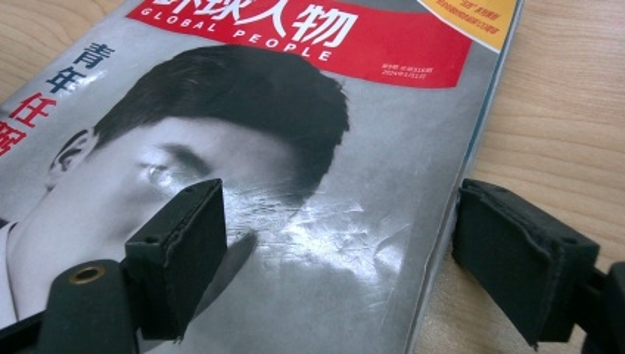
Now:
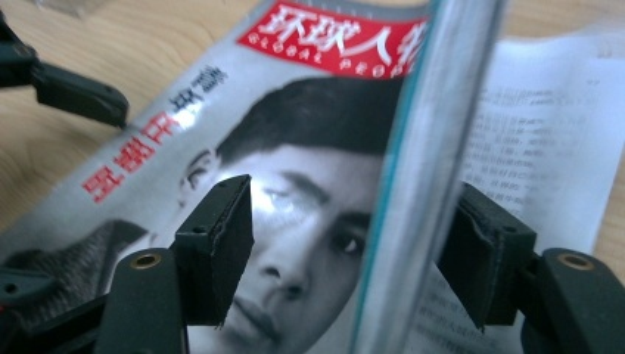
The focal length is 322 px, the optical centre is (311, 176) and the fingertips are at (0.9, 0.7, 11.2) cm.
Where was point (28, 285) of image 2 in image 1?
out of view
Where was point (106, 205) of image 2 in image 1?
out of view
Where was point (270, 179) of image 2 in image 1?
[149, 153]
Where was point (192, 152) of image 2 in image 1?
[68, 133]
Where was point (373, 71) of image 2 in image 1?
[266, 40]
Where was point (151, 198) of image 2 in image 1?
[14, 185]
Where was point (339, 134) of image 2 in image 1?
[226, 105]
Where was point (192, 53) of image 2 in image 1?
[79, 30]
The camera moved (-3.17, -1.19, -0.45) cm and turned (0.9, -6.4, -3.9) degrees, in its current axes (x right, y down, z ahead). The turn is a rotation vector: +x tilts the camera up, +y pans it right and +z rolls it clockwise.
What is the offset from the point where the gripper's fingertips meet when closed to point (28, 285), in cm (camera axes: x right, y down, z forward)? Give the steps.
Match in image 1: out of view, so can't triangulate
Depth by eye ≈ 11.1 cm
Right of the camera ≈ -9.9 cm
Down from the camera ≈ 3.8 cm
From the fingertips = (right, down, depth) − fingertips = (-9.9, 3.8, 11.1) − (0.9, 0.7, 11.2) = (-10.8, 3.1, -0.1) cm
Would the fingertips close on that exact spot? no
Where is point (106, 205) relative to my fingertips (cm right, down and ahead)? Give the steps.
Match in image 1: out of view, so can't triangulate
Depth by eye ≈ 14.8 cm
Right of the camera = (x − centre x) × depth ÷ focal length = (106 − 311) × 14.8 ÷ 322 = -9.4 cm
Down from the camera = (y − centre y) × depth ÷ focal length = (205 − 176) × 14.8 ÷ 322 = 1.3 cm
From the fingertips = (right, down, depth) − fingertips = (-9.4, 1.3, 14.8) − (0.9, 0.7, 11.2) = (-10.3, 0.6, 3.6) cm
Would the fingertips close on that exact spot? no
